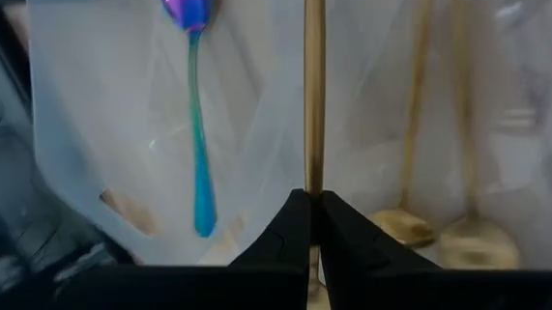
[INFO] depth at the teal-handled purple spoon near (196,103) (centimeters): 24.3
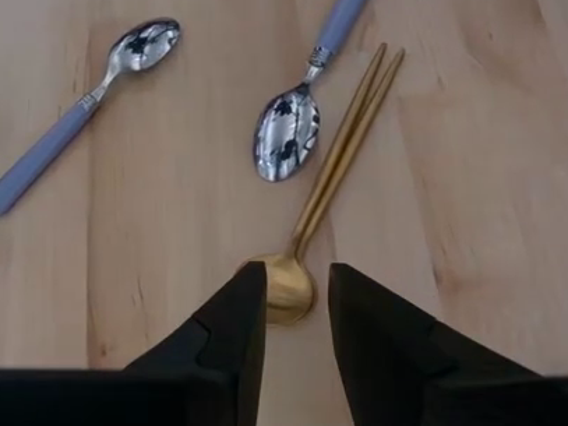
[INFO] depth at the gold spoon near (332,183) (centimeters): 24.6
